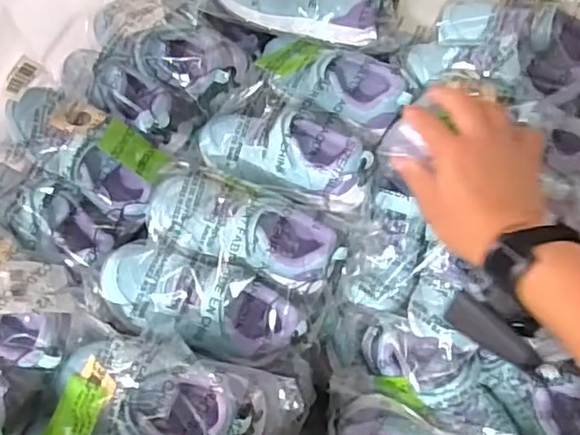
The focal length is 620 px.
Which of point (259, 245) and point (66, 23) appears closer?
point (259, 245)

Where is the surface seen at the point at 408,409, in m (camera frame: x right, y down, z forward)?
(0.106, 0.173, 0.560)

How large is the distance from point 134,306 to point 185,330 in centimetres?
4.9

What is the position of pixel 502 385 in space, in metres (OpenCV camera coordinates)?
(0.194, 0.154, 0.571)

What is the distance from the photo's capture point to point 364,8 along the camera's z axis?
2.056 feet

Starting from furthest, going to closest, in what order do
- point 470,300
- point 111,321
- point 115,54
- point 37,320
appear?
point 115,54 → point 111,321 → point 37,320 → point 470,300

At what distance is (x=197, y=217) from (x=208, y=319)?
0.088 meters

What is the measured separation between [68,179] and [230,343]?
0.708 ft

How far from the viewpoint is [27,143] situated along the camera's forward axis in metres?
0.592

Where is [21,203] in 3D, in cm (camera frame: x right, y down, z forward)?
(-25.0, -1.3, 56.7)

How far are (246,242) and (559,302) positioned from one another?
25.4 cm

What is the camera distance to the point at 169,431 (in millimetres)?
460

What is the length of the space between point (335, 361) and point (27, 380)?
294 millimetres

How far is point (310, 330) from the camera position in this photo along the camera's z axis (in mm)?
565

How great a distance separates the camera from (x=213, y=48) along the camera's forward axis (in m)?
0.626

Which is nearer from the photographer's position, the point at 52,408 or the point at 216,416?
the point at 216,416

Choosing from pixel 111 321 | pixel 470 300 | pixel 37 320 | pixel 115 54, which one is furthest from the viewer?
pixel 115 54

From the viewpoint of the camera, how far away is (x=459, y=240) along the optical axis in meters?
0.459

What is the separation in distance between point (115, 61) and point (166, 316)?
26.9 centimetres

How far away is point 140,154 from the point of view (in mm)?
603

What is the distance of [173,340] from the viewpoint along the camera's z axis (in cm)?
50.6

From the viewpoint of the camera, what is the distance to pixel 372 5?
24.65 inches
